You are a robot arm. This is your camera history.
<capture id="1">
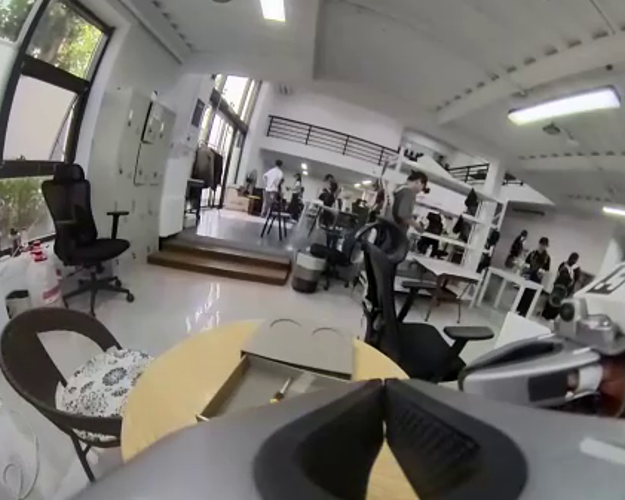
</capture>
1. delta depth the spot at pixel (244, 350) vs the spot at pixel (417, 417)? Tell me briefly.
Looks like 1.2 ft.
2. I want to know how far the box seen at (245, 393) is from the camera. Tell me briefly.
I'd say 1.3 ft.
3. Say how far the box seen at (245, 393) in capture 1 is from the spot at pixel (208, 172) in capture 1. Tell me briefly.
roughly 15.8 ft
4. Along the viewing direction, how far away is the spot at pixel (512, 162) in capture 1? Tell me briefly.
I'd estimate 9.2 ft.
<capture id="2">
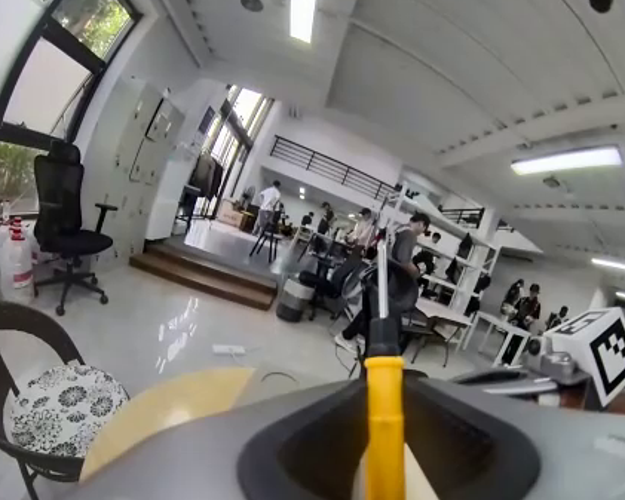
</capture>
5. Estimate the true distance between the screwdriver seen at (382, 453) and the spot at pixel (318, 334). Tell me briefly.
Around 8.1 ft.
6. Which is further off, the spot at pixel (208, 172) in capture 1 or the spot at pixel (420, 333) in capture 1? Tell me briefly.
The spot at pixel (208, 172) in capture 1 is more distant.
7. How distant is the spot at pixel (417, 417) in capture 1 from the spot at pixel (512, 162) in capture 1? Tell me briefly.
I get 15.2 ft.
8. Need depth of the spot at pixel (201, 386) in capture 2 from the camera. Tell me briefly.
Close to 1.4 ft.
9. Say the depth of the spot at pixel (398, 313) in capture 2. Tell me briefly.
It's roughly 2.1 ft from the lens.
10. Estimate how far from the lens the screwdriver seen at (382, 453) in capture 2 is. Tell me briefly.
0.3 ft or so.
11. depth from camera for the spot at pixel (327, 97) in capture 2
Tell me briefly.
Its depth is about 8.6 ft.
